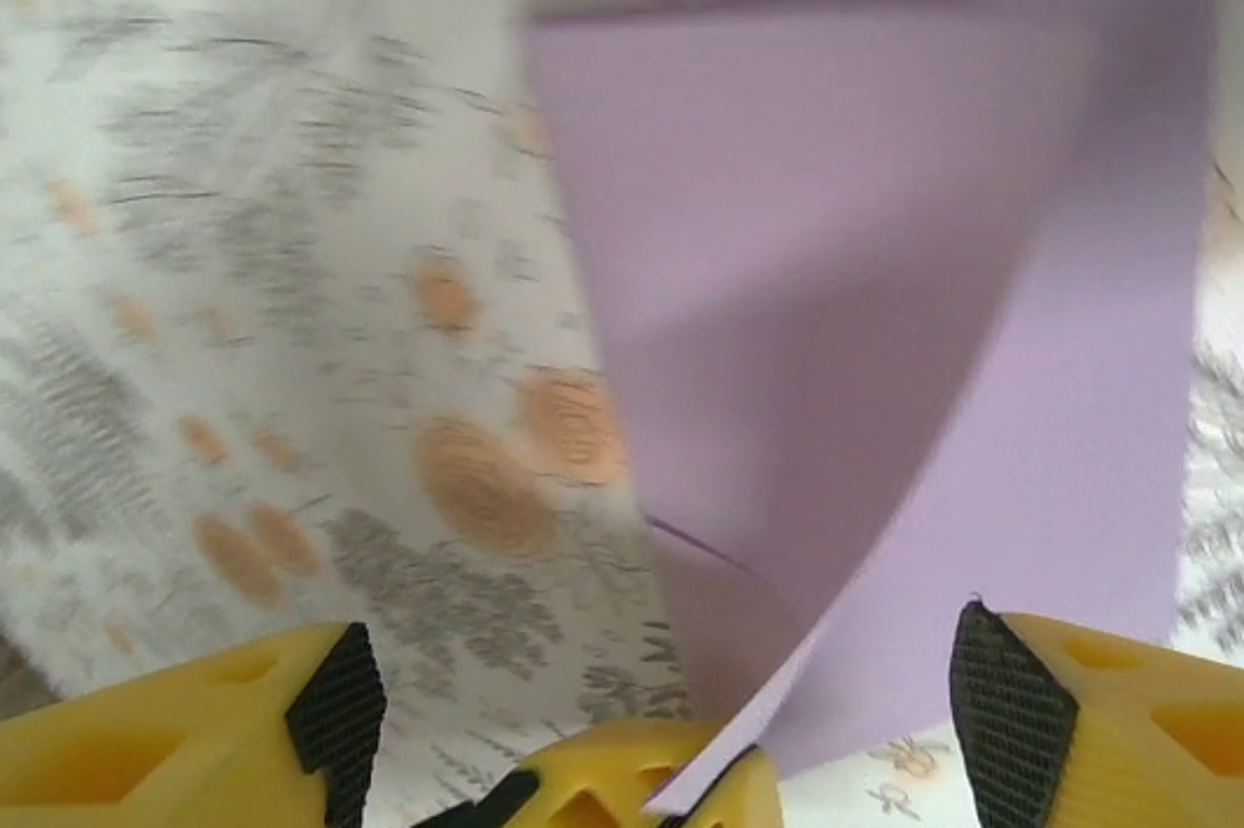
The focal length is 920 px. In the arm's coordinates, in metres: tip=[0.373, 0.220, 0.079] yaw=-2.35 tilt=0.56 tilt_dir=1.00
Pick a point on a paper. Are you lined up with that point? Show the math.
Paper: pixel (885, 267)
Going straight down, the gripper lands at: (883, 349)
Offset right in the picture ~ -0.001 m
Offset up in the picture ~ 0.014 m
Picture right, in the arm's axes = (cos(yaw), sin(yaw)) = (cos(-2.35), sin(-2.35)) = (-0.703, -0.711)
Picture up, in the arm's axes = (-sin(yaw), cos(yaw)) = (0.711, -0.703)
Move = offset right * picture right + offset up * picture up = -0.001 * (-0.703, -0.711) + 0.014 * (0.711, -0.703) = (0.011, -0.009) m
Goal = tip + move = (0.373, 0.220) + (0.011, -0.009) = (0.384, 0.211) m
Distance to move = sqrt(0.011**2 + (-0.009)**2) = 0.014 m
Lined up (within 0.02 m)? 0.014 < 0.02, so yes
